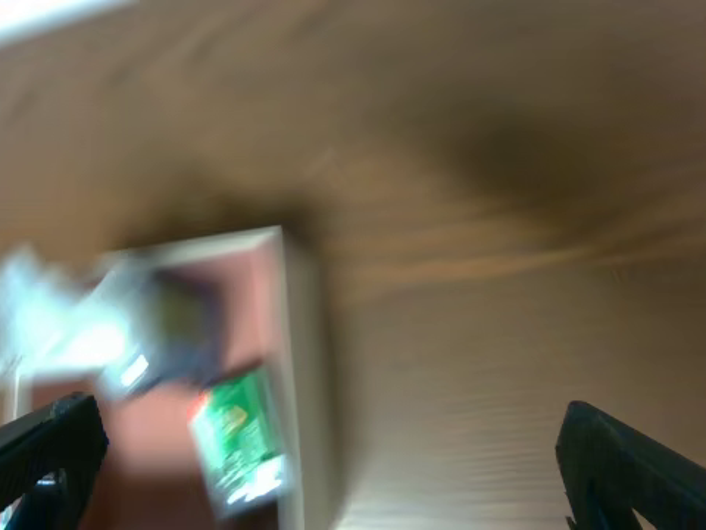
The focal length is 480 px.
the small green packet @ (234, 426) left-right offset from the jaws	left: 6.3 cm
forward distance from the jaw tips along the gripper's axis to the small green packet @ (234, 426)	18.1 cm
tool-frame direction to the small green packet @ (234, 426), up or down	down
